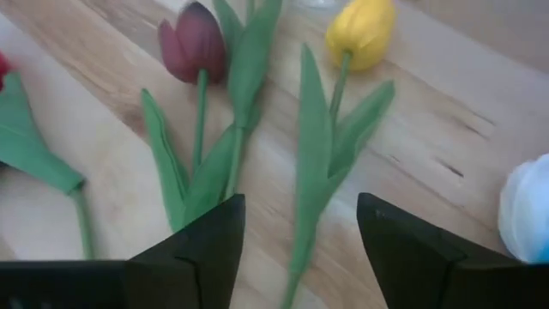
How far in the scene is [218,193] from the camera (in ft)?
0.461

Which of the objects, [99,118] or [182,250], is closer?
[182,250]

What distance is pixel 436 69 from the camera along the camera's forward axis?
0.162 meters

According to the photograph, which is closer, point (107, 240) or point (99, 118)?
point (107, 240)

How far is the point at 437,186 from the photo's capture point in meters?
0.141

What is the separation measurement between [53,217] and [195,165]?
3.28 inches

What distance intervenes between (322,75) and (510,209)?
11.2cm

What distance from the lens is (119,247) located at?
142 millimetres

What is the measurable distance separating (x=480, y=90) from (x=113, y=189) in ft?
0.699

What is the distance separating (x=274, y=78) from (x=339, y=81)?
0.127 ft

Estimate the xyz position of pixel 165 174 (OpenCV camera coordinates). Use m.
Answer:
(-0.057, 0.010, 0.145)

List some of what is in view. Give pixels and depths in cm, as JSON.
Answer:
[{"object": "yellow tulip", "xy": [362, 32], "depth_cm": 14.3}]

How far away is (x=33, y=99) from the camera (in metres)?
0.176

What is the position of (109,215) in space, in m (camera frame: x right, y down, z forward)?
(-0.089, 0.033, 0.148)

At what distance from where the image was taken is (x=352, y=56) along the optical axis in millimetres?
152

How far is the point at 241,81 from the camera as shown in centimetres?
15.1

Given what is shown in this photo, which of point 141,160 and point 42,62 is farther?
point 42,62

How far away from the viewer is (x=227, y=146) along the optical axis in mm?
146
